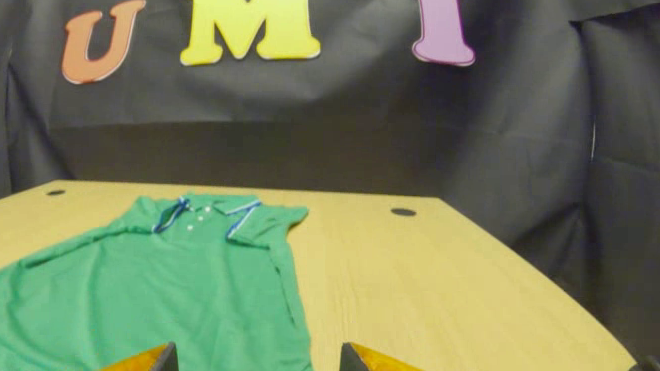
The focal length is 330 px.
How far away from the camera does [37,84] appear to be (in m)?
0.655

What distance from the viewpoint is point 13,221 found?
0.408 meters

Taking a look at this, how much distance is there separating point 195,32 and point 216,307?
0.751m

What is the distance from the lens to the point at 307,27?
688 mm

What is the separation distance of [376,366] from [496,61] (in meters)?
0.828

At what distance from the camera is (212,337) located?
24.3 centimetres

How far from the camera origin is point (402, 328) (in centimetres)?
28.4

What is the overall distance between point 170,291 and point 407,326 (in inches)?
10.14

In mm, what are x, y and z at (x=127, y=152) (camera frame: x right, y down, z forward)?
(-525, -111, 722)

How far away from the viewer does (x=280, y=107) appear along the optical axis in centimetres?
70.9

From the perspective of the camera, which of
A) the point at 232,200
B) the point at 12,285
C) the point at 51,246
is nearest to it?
the point at 12,285

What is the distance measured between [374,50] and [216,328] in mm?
695

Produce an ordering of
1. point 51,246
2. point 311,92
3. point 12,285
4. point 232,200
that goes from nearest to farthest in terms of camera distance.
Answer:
point 12,285
point 51,246
point 232,200
point 311,92

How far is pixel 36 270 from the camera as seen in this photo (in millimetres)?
273

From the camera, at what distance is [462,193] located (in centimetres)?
76.6

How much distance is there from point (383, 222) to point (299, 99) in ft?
1.178

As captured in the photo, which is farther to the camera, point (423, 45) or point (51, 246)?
point (423, 45)

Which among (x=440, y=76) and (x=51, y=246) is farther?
(x=440, y=76)

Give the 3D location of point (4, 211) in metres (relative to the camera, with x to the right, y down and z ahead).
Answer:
(-0.738, 0.048, 0.448)

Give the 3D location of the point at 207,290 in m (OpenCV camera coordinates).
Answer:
(-0.131, 0.131, 0.316)

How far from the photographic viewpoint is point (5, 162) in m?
0.627

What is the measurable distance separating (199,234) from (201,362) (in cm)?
27.7

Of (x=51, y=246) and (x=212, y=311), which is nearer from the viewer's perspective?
(x=212, y=311)
